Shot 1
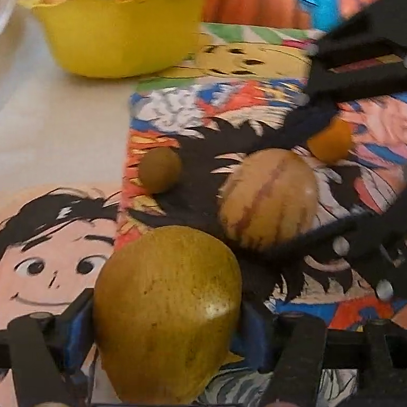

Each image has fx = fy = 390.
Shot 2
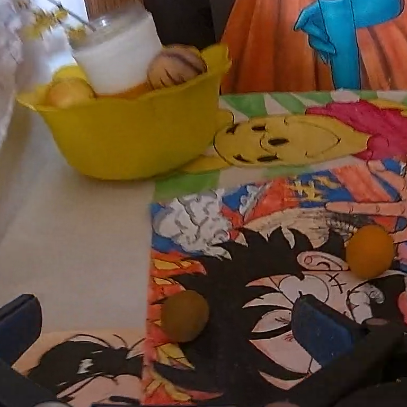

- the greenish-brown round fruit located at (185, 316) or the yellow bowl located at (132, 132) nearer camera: The greenish-brown round fruit
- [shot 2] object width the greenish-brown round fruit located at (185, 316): 0.028 m
